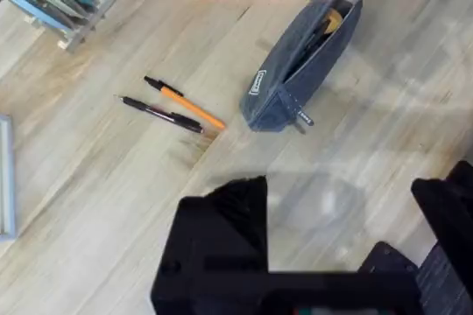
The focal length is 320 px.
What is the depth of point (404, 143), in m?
0.491
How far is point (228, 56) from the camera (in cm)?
50.0
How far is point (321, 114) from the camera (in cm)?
49.3
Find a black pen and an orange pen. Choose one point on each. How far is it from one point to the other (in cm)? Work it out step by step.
Black pen: at (184, 122), depth ≈ 48.0 cm
Orange pen: at (168, 91), depth ≈ 48.3 cm
Gap across the image ≈ 5.3 cm
Depth gap = 48.3 − 48.0 = 0.3 cm
Straight-line distance = √(gap across the image² + depth gap²) = √(5.3² + 0.3²) = 5.3 cm
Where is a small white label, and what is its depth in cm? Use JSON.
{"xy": [254, 91], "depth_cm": 44.3}
